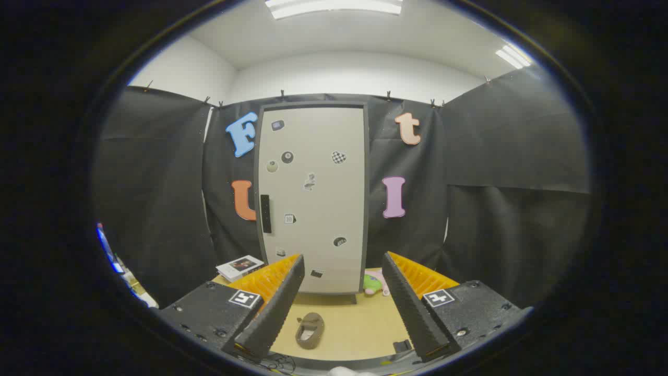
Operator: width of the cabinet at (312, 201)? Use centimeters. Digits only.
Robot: 36.8
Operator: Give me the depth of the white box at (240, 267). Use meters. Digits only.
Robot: 0.723
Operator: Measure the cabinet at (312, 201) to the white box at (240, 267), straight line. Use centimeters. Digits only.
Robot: 62.9
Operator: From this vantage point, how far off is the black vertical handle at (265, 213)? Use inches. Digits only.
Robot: 21.7
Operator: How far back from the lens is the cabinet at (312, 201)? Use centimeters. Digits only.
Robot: 56.1
